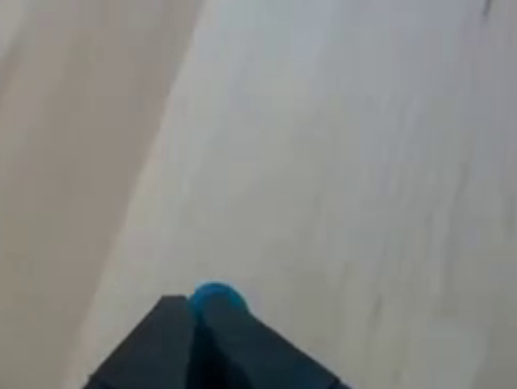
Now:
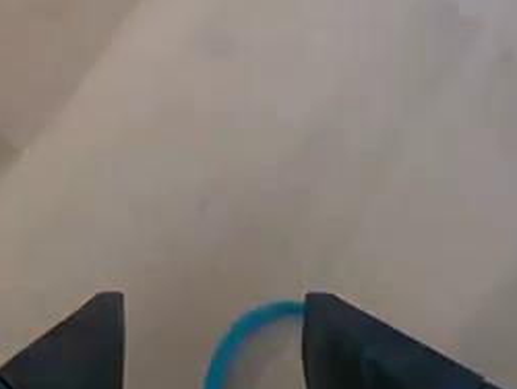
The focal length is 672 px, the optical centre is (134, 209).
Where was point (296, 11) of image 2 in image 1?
hidden
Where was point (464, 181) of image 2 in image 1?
out of view
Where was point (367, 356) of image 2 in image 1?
on the gripper
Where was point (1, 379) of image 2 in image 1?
on the gripper
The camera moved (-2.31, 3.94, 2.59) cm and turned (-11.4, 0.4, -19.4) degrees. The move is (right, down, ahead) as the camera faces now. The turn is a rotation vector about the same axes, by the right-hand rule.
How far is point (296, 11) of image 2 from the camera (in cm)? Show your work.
Match in image 1: hidden, so can't triangulate
Depth by eye ~ 13.6 cm
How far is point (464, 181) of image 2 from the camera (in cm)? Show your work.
Match in image 1: out of view, so can't triangulate
Depth by eye ~ 13.1 cm
